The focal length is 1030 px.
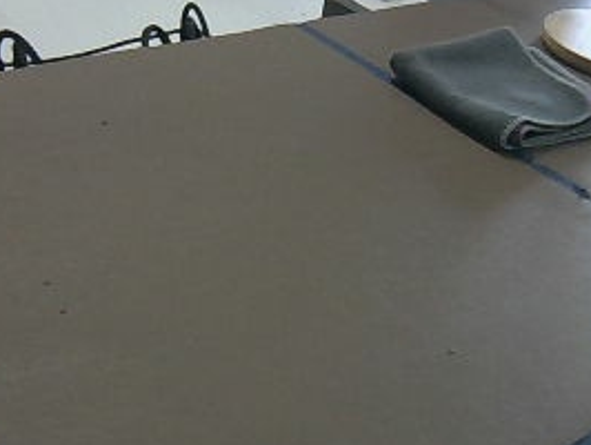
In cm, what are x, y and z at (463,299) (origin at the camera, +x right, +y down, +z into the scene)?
(8.2, 3.7, 50.0)

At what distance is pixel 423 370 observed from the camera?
446mm

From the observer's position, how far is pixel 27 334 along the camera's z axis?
1.403ft

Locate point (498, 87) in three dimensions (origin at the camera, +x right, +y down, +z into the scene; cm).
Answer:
(13.5, -8.9, 68.9)

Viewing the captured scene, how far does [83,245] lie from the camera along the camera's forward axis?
0.487 metres

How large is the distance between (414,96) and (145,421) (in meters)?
0.363

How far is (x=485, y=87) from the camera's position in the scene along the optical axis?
0.684 meters

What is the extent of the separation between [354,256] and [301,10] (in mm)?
595

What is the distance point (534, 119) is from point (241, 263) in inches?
10.22

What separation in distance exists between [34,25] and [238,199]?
0.445 meters

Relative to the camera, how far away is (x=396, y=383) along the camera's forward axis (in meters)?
0.435

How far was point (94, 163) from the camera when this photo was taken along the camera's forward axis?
1.820 ft

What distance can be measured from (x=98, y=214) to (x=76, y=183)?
0.099ft

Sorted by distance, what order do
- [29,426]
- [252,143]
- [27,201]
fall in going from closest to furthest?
[29,426]
[27,201]
[252,143]

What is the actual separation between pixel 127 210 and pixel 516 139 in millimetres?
256

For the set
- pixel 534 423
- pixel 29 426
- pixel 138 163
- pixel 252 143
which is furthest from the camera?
pixel 252 143

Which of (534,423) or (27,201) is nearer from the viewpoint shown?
(534,423)

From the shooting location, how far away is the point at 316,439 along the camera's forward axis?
1.309ft

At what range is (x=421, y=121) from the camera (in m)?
0.665

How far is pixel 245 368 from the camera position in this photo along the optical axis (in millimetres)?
429

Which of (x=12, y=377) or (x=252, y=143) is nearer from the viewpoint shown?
(x=12, y=377)

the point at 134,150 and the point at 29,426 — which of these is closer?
the point at 29,426

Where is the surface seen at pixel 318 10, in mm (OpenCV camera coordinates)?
(25, -215, 1080)
